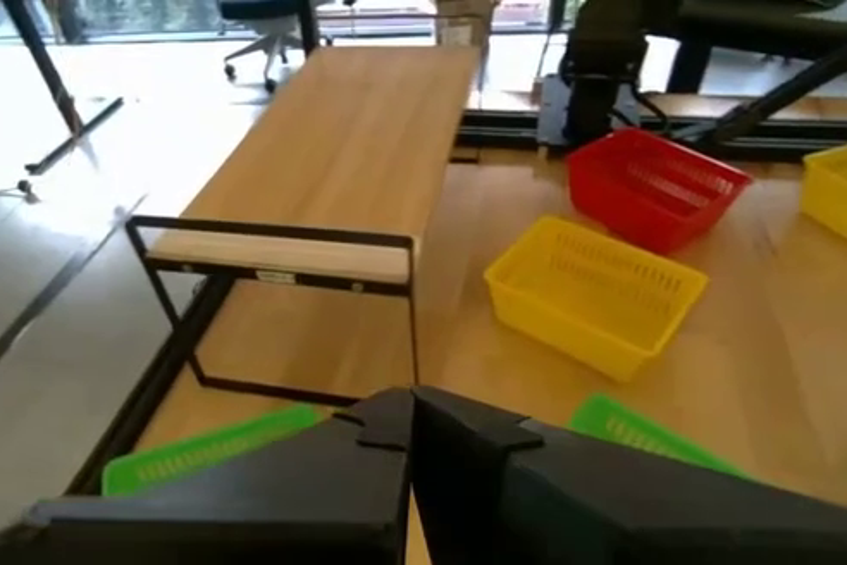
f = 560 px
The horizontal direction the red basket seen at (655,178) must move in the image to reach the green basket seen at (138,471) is left.
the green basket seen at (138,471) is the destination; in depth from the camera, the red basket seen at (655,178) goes closer
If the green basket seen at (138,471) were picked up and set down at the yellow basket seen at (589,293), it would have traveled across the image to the right.
